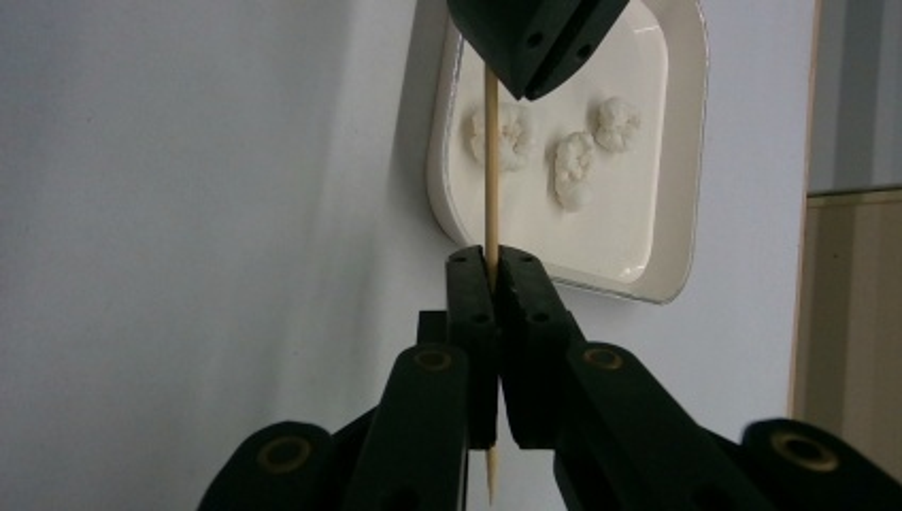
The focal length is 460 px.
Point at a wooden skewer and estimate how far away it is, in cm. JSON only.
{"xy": [492, 254], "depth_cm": 9.2}
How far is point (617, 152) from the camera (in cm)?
19.3
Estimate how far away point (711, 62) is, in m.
0.272
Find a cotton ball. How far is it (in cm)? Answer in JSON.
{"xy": [617, 113], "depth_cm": 18.3}
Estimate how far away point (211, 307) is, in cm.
10.6
